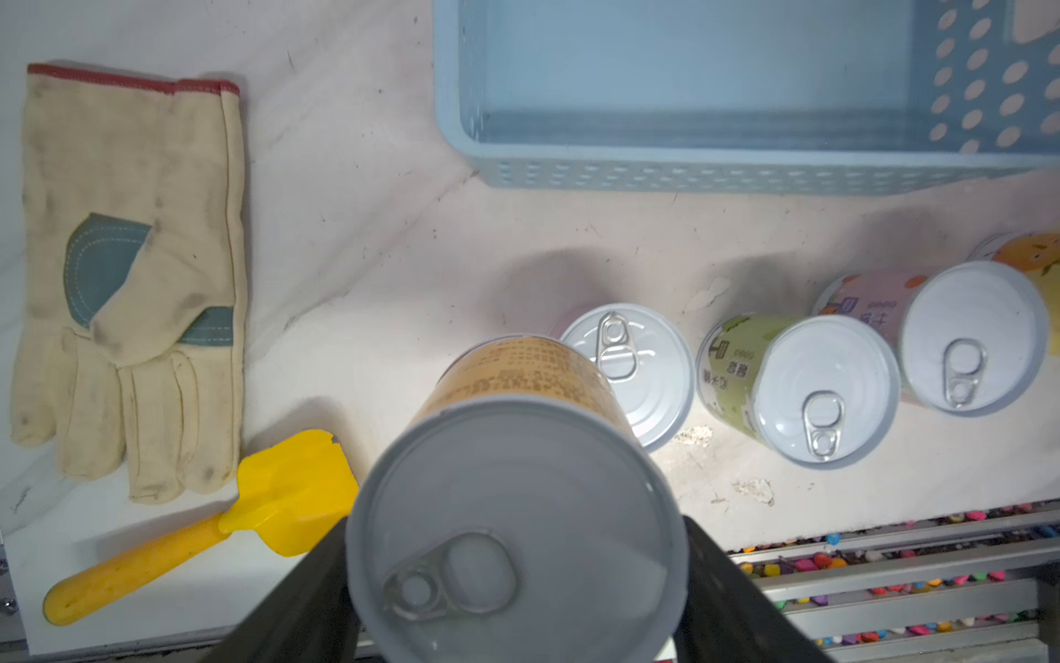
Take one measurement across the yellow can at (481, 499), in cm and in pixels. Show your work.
Physical span: about 6.8 cm
Edge pixels: (356, 499), (674, 499)
Apparent span = 674 - 356 = 318 px
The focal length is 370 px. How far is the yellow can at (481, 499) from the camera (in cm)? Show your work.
Depth = focal length * physical span / apparent span = 370 * 6.8 / 318 = 7.9 cm
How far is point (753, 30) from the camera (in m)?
0.23
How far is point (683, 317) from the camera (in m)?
0.25
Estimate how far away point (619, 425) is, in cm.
8.3
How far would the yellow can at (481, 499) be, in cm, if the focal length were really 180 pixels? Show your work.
Depth = focal length * physical span / apparent span = 180 * 6.8 / 318 = 3.8 cm
